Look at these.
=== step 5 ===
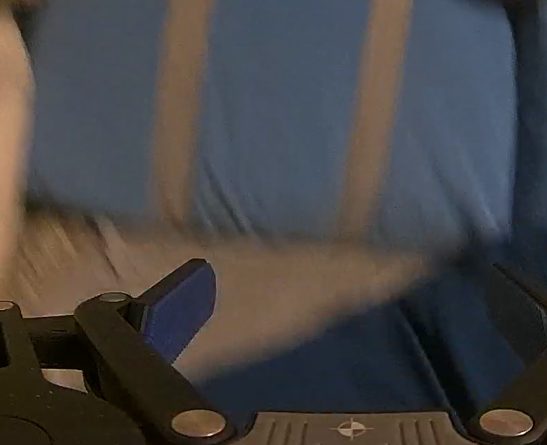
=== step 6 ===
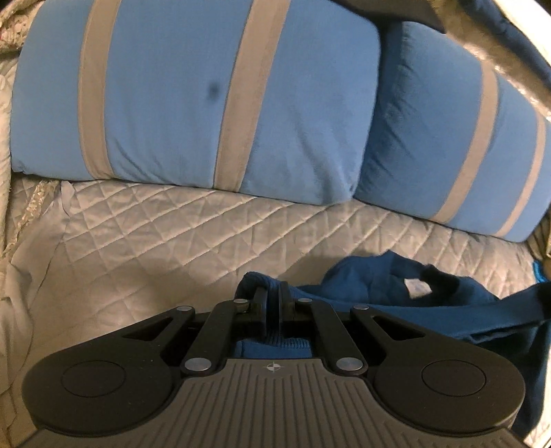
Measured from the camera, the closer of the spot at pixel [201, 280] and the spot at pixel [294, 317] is the spot at pixel [294, 317].
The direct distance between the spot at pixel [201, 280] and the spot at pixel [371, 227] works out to 10.5 inches.
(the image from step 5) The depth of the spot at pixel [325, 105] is 20.1 inches.
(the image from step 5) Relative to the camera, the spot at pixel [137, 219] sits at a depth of 21.7 inches.
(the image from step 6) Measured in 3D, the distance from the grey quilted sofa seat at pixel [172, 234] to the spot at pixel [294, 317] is 10.6 inches.
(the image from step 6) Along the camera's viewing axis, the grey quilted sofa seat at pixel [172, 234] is 12.7 inches out.
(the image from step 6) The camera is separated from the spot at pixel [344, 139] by 12.5 inches.
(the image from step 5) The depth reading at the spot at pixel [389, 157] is 20.7 inches.
